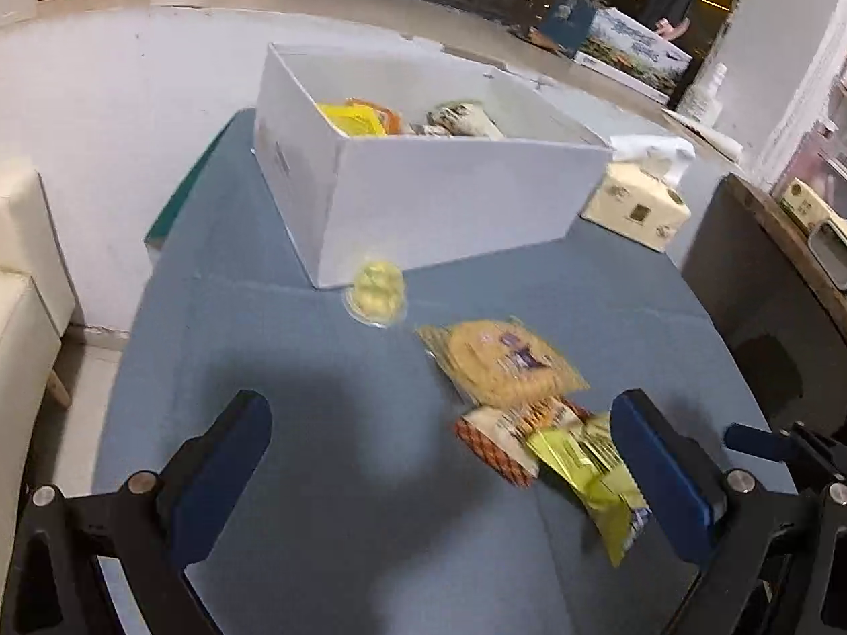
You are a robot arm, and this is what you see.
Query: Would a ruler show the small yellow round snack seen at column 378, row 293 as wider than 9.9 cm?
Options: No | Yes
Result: No
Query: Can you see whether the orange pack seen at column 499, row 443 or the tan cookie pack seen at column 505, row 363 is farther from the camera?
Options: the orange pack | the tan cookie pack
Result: the tan cookie pack
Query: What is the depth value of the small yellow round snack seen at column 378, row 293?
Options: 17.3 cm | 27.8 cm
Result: 27.8 cm
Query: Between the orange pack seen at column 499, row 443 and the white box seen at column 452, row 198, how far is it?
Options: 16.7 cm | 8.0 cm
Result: 16.7 cm
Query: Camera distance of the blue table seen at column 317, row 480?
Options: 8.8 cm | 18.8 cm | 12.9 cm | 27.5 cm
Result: 18.8 cm
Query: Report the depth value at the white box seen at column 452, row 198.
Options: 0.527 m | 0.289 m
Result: 0.289 m
